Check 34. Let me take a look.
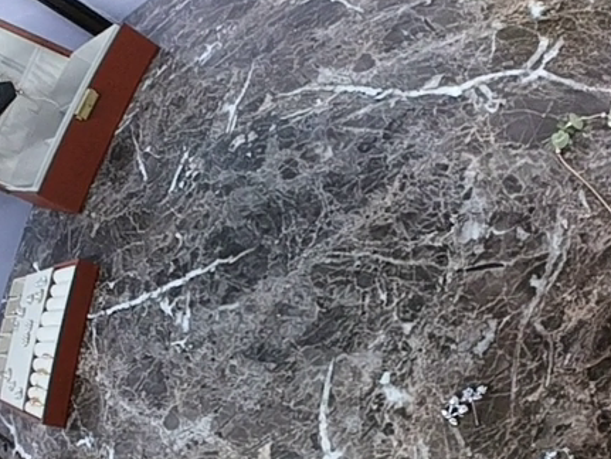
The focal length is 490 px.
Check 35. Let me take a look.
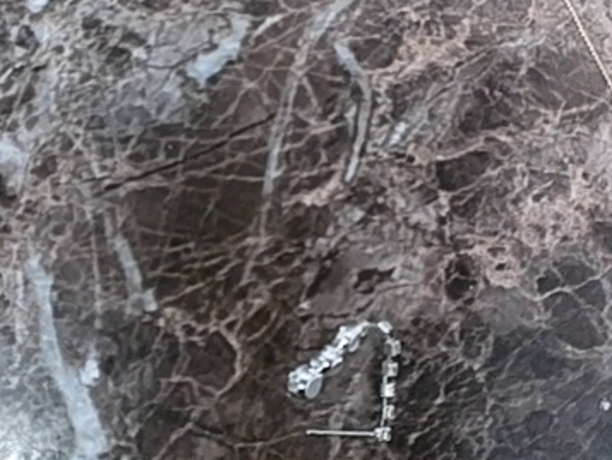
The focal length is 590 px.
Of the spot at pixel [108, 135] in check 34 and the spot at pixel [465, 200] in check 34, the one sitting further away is the spot at pixel [108, 135] in check 34.
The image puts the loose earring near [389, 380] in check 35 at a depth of 9.9 cm.
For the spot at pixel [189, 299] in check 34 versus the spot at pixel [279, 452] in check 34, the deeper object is the spot at pixel [189, 299] in check 34.
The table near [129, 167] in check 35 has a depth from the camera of 9.8 cm.
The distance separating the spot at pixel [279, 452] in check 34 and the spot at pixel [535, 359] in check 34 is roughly 13.1 cm.
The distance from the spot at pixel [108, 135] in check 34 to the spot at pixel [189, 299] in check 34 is 30.4 cm.
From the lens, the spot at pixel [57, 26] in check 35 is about 9.9 cm away.
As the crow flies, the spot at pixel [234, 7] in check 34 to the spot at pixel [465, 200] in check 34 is 36.3 cm.
